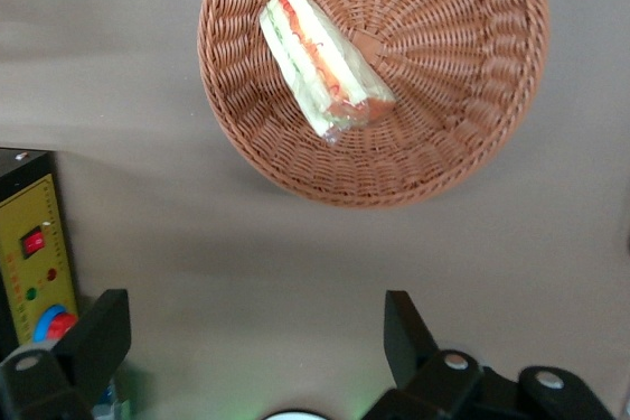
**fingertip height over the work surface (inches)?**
around 12.0 inches

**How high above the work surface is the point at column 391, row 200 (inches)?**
around 2.2 inches

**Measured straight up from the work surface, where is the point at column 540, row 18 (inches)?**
around 2.2 inches

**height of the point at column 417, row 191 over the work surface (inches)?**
around 2.2 inches

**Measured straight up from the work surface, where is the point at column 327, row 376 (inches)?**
around 0.0 inches

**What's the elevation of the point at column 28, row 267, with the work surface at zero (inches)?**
around 3.1 inches

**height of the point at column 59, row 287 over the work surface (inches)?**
around 1.5 inches

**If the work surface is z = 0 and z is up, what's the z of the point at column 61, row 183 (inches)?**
around 0.0 inches

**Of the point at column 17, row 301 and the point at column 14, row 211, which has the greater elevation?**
the point at column 17, row 301

